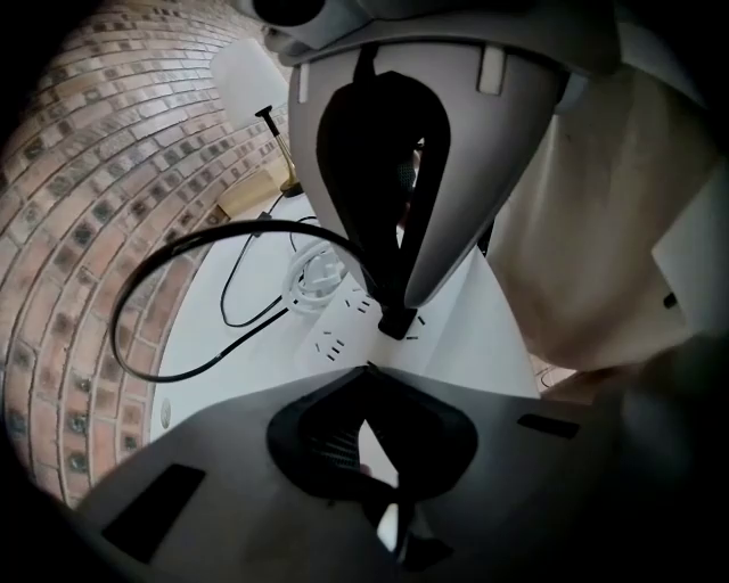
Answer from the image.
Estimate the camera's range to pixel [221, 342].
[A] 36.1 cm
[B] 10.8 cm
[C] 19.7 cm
C
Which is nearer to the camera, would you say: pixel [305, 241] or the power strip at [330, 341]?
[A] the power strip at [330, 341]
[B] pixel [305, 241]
A
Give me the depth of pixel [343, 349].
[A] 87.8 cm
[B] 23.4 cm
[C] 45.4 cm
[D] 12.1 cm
D
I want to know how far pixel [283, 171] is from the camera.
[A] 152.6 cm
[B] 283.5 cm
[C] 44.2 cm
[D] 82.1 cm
C
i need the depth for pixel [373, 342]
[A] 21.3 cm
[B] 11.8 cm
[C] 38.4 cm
B
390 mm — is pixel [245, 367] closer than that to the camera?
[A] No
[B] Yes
B
